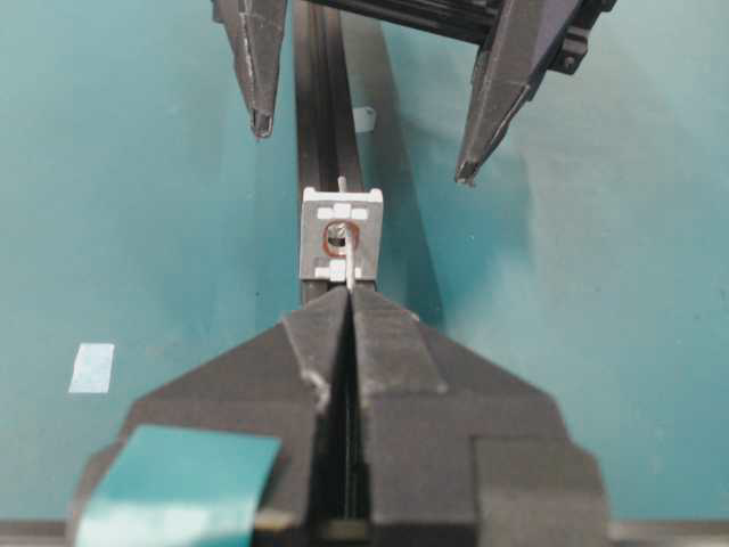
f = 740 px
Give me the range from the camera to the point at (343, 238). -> The point at (343, 238) sits 18.2 cm from the camera.
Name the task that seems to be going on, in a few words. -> Threading a thin rod through a hole
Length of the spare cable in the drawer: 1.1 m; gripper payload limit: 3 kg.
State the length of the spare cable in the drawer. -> The spare cable in the drawer is 1.1 m long.
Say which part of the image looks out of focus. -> The nearest parts of the gripper at the bottom of the image are blurry.
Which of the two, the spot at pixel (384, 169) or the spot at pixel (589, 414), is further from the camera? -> Of the spot at pixel (384, 169) and the spot at pixel (589, 414), the more remote from the camera is the spot at pixel (384, 169).
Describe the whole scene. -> Dark gripper fingers at the bottom of the view hold a thin pale rod in front of a small grey and white block with a reddish ring around its hole. Behind the block, a dark grooved rail runs across a teal surface, and two more dark pointed fingers reach in from the top.
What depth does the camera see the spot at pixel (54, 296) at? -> The spot at pixel (54, 296) has a depth from the camera of 23.0 cm.
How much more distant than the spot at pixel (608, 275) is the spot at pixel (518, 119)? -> The depth offset of the spot at pixel (518, 119) relative to the spot at pixel (608, 275) is 6.7 cm.
